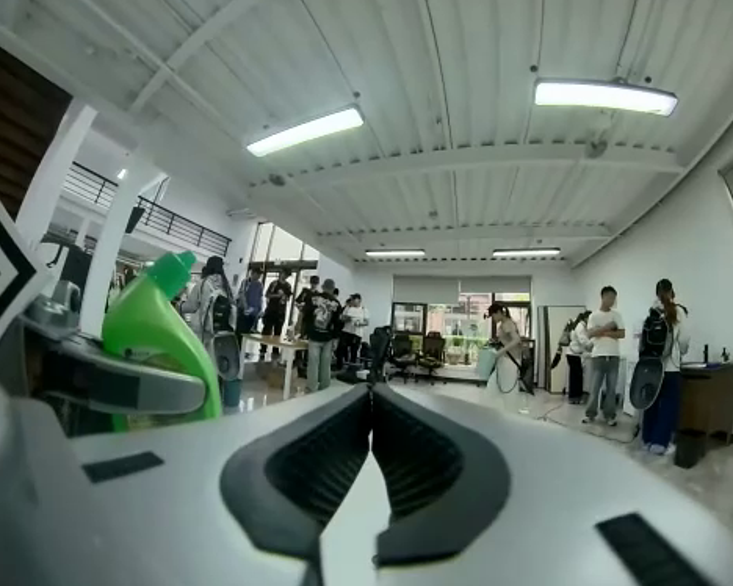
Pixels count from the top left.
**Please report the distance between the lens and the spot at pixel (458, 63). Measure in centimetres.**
118.6 centimetres

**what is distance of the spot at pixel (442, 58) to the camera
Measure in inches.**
46.3 inches

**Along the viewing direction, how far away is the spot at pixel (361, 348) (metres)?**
5.346 metres

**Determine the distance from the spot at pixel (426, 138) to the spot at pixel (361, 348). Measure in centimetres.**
440.9 centimetres

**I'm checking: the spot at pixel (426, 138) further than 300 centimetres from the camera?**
no

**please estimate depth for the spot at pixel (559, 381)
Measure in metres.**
3.786 metres

